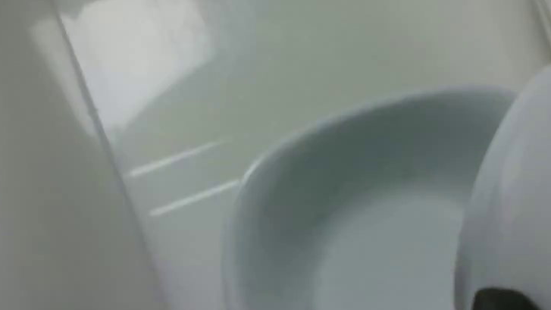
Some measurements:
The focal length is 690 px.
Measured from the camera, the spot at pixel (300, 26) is 29.3 cm away.
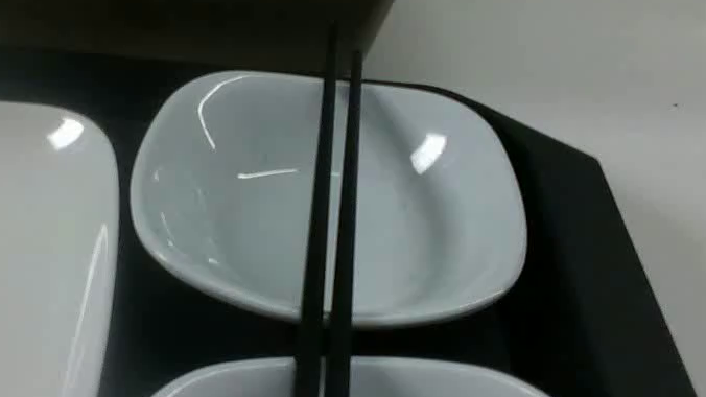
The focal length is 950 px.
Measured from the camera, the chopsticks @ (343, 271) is 29.6 cm away.
